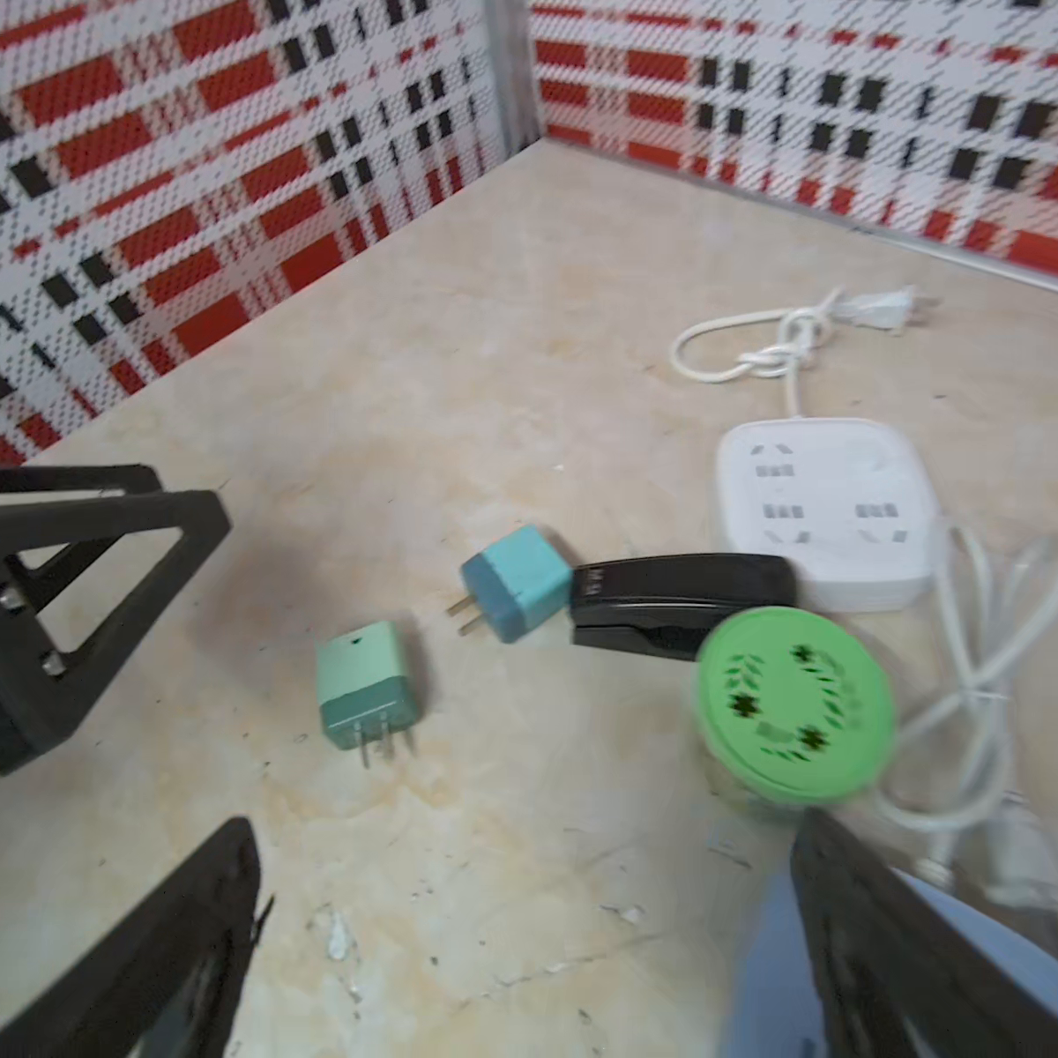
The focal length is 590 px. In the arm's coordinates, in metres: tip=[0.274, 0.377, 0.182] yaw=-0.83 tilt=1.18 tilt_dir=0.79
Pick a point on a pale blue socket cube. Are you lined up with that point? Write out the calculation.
Pale blue socket cube: pixel (520, 584)
Going straight down, the gripper lands at: (572, 972)
Gap right in the picture ≈ -0.013 m
Gap up in the picture ≈ 0.142 m
Picture right, in the arm's axes = (cos(yaw), sin(yaw)) = (cos(-0.83), sin(-0.83)) = (0.675, -0.738)
Picture up, in the arm's axes = (-sin(yaw), cos(yaw)) = (0.738, 0.675)
Move = gap right × picture right + gap up × picture up = -0.013 × (0.675, -0.738) + 0.142 × (0.738, 0.675) = (0.096, 0.105) m
Goal = tip + move = (0.274, 0.377) + (0.096, 0.105) = (0.370, 0.482) m
Distance to move = √(0.096² + 0.105²) = 0.142 m
Lined up (within 0.02 m)? 0.142 ≥ 0.02, so no
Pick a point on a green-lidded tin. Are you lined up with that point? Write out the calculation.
Green-lidded tin: pixel (796, 706)
Going straight down, the gripper lands at: (572, 972)
Gap right in the picture ≈ 0.090 m
Gap up in the picture ≈ 0.068 m
Picture right, in the arm's axes = (cos(yaw), sin(yaw)) = (cos(-0.83), sin(-0.83)) = (0.675, -0.738)
Picture up, in the arm's axes = (-sin(yaw), cos(yaw)) = (0.738, 0.675)
Move = gap right × picture right + gap up × picture up = 0.090 × (0.675, -0.738) + 0.068 × (0.738, 0.675) = (0.111, -0.021) m
Goal = tip + move = (0.274, 0.377) + (0.111, -0.021) = (0.385, 0.356) m
Distance to move = √(0.111² + (-0.021)²) = 0.113 m
Lined up (within 0.02 m)? 0.113 ≥ 0.02, so no
